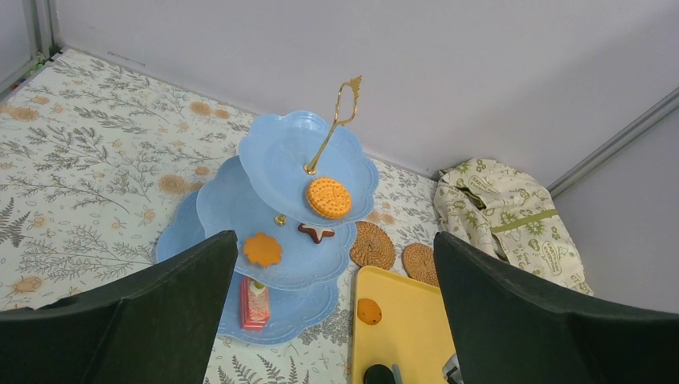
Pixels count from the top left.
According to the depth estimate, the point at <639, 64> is 69cm from the camera.
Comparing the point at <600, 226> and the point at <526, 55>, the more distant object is the point at <600, 226>.
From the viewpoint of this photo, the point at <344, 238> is 46cm away.
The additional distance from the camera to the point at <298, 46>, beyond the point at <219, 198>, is 23cm.
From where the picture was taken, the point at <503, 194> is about 82cm away.
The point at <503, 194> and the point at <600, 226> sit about 25cm from each other.
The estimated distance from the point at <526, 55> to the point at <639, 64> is 25cm.
